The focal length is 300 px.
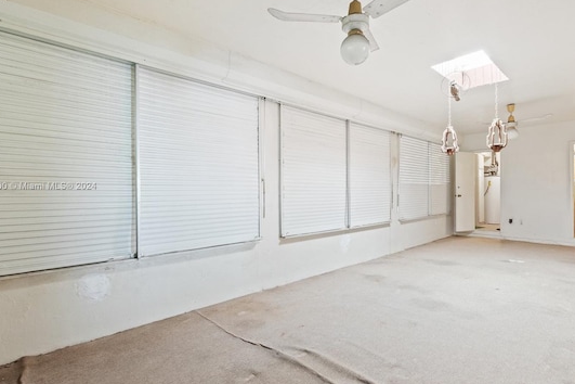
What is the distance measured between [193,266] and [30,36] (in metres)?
2.20

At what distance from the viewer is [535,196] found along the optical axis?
6244mm

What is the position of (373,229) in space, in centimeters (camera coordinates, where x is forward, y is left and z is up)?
(510, -149, -64)

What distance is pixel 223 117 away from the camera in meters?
3.20

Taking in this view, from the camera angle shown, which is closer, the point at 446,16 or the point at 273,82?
the point at 446,16

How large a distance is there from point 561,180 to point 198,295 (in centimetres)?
727

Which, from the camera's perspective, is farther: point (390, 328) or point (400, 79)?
point (400, 79)

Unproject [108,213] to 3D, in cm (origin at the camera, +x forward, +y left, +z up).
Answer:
(255, 146, -17)

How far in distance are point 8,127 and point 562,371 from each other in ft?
13.2

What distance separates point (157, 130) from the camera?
2768mm

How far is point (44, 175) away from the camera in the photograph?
2287 mm

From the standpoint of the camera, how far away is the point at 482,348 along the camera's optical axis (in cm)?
212

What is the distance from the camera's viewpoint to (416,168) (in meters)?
6.10

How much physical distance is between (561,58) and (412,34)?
1833 millimetres

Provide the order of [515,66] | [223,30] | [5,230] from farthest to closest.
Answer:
1. [515,66]
2. [223,30]
3. [5,230]

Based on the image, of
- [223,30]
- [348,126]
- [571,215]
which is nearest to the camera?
[223,30]

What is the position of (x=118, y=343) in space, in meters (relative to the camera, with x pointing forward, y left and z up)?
(2.43, 1.30, -1.17)

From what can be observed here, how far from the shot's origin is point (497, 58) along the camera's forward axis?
305 centimetres

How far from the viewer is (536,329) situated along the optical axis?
238 cm

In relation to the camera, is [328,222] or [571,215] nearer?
[328,222]

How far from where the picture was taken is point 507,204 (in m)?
6.64

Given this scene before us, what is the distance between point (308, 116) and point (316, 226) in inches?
58.8

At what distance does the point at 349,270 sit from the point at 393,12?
3.30 m
